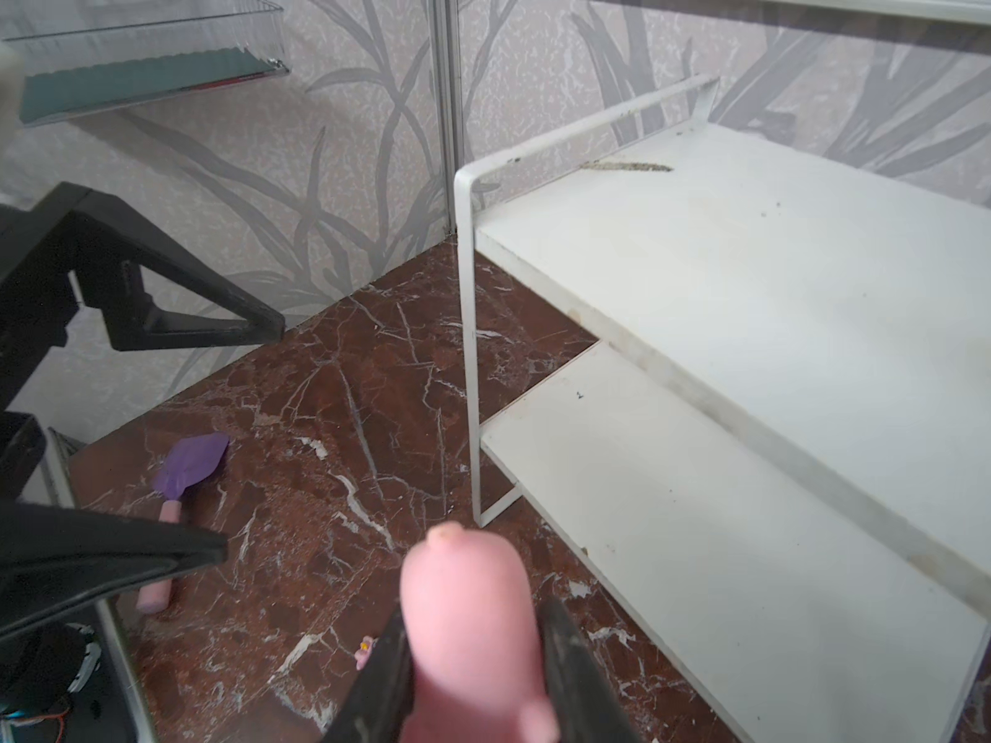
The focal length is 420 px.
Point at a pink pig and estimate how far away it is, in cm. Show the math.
Pixel: (462, 581)
Opposite edges: (406, 632), (537, 632)
Apparent size = 537 - 406 = 131 px
True size ~ 2.4 cm
Depth = focal length * true size / apparent size = 420 * 2.4 / 131 = 7.7 cm
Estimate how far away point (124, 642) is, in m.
0.396
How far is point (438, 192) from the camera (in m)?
0.835
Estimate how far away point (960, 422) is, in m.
0.126
